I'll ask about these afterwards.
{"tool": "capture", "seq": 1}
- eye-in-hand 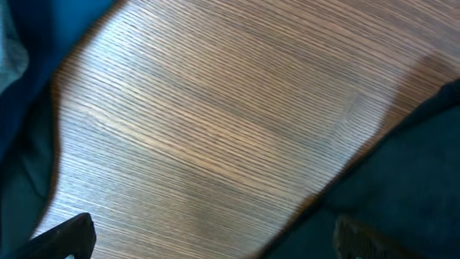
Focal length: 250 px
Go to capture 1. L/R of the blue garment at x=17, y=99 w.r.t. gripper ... Left
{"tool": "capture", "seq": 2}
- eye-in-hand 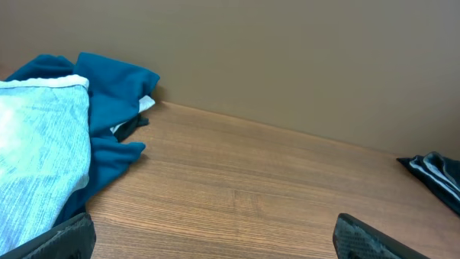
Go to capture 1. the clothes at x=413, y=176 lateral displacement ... 15.5cm to the right
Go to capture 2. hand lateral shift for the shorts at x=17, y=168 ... 20.5cm to the left
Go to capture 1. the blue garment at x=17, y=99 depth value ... 14.7cm
